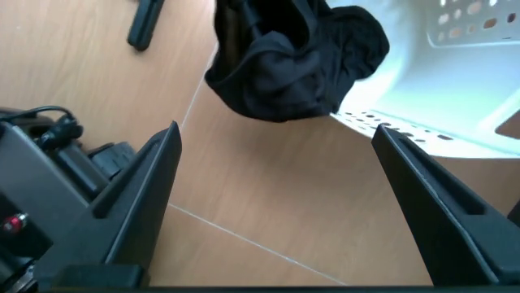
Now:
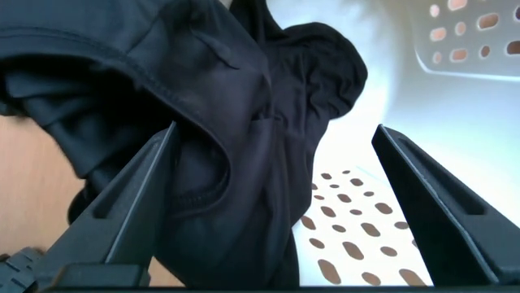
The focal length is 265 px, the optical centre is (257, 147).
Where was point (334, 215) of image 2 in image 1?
[352, 122]
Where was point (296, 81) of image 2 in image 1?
[335, 47]
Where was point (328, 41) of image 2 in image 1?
[362, 20]
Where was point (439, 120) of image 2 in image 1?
[435, 78]
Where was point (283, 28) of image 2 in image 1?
[331, 7]
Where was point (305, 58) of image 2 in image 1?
[344, 31]
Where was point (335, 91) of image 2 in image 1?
[363, 59]
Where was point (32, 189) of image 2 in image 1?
[133, 100]
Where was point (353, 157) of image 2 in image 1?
[369, 107]
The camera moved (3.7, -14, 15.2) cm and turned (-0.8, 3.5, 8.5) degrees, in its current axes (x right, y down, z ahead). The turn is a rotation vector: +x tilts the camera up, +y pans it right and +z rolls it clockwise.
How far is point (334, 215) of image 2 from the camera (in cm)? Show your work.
Same point in image 1: (352, 122)
Lens distortion: small
Corrected for the turn = (352, 122) rotated by (0.8, -3.5, -8.5) degrees = (329, 106)
Shift in y = 106 − 215 = -109 px
Pixels from centre = 106 − 147 = -41 px
Depth = (focal length × move down − pixels from centre × move ahead) / shift = (265 × (-14) − (-41) × 15.2) / (-109) = (-3710 − (-623.2)) / (-109) = -3086.8 / (-109) = 28.3 cm
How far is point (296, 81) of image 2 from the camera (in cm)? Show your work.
Same point in image 1: (335, 47)
Lens distortion: small
Corrected for the turn = (335, 47) rotated by (0.8, -3.5, -8.5) degrees = (302, 35)
Shift in y = 35 − 81 = -46 px
Pixels from centre = 35 − 147 = -112 px
Depth = (focal length × move down − pixels from centre × move ahead) / shift = (265 × (-14) − (-112) × 15.2) / (-46) = (-3710 − (-1702.4)) / (-46) = -2007.6 / (-46) = 43.6 cm
